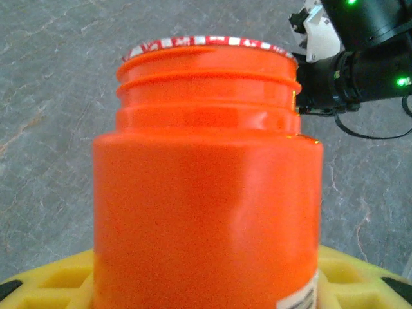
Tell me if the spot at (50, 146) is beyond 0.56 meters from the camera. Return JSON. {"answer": false}
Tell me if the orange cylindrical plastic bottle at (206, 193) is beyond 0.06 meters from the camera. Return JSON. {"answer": false}
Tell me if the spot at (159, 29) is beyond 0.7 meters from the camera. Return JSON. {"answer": false}
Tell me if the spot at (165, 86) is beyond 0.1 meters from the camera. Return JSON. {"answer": false}
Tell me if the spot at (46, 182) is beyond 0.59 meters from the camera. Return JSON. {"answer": false}
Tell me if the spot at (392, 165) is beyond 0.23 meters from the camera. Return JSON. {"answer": true}
